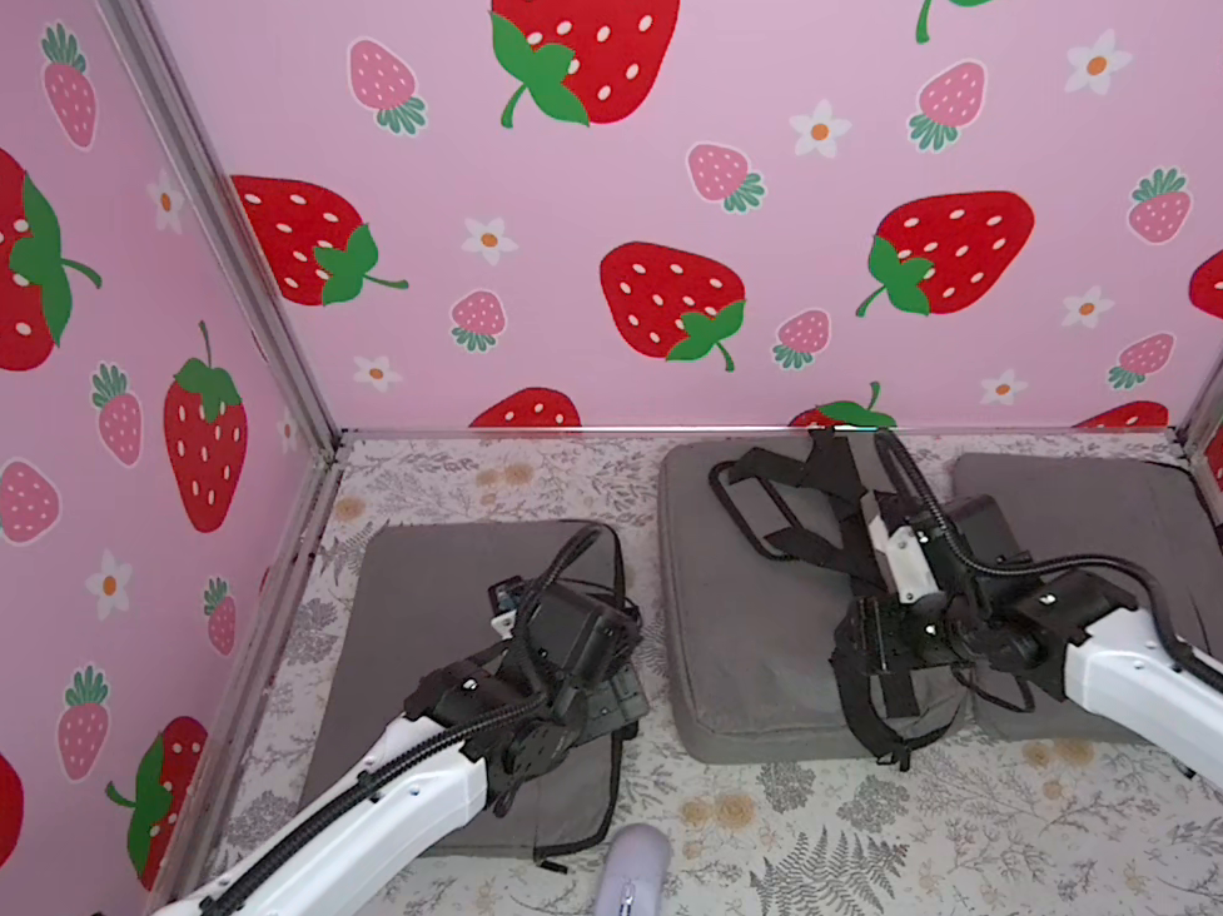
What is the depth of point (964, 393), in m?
1.229
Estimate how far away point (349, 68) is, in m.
0.901
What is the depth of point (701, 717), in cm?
88.7
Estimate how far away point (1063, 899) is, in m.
0.855
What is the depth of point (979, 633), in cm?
65.2
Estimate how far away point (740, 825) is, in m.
0.900
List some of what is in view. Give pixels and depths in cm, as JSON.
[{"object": "lilac computer mouse", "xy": [635, 865], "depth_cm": 85.7}]
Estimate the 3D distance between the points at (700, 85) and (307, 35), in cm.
37.9
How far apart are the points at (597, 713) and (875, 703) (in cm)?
29.3
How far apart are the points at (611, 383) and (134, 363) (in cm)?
54.2
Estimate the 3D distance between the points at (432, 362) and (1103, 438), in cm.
90.2
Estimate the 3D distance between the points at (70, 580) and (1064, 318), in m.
1.104
